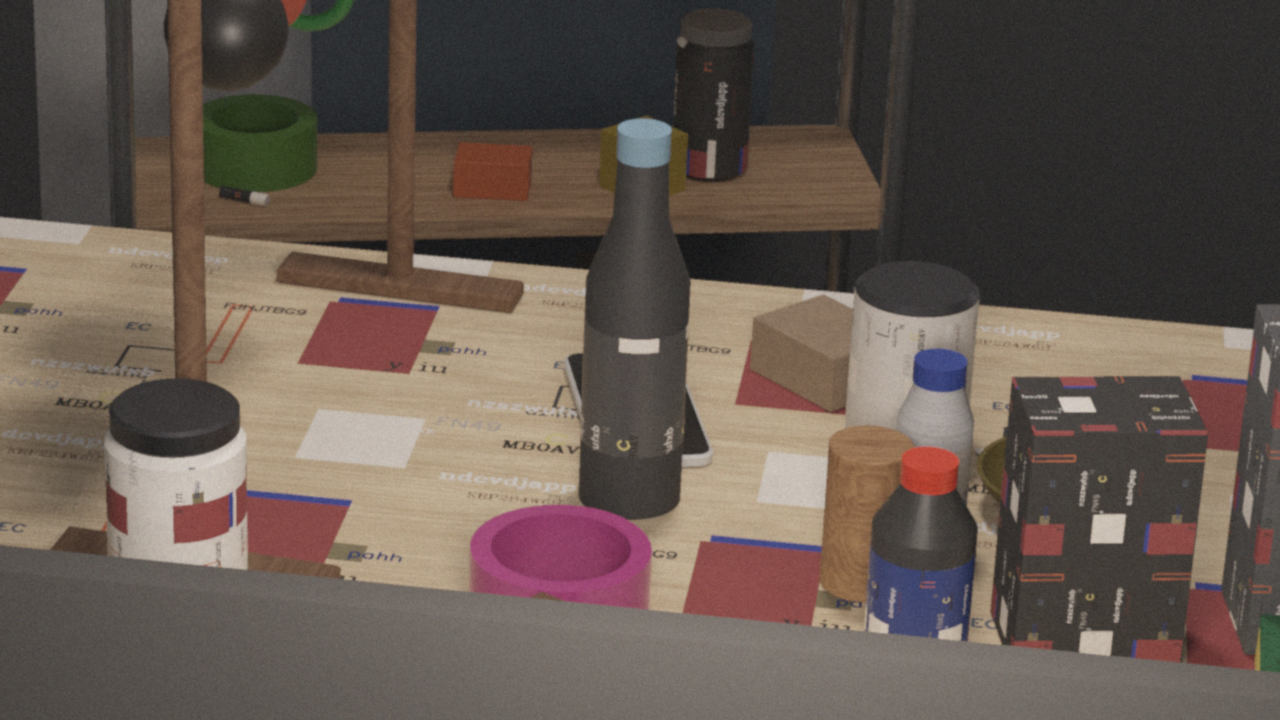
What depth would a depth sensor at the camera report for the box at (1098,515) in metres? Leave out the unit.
1.85
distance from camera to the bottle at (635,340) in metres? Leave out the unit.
1.99
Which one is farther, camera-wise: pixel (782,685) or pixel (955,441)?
pixel (955,441)
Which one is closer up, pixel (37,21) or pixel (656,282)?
pixel (656,282)
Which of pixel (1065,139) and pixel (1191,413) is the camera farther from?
pixel (1065,139)
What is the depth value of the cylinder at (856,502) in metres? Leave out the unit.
1.93
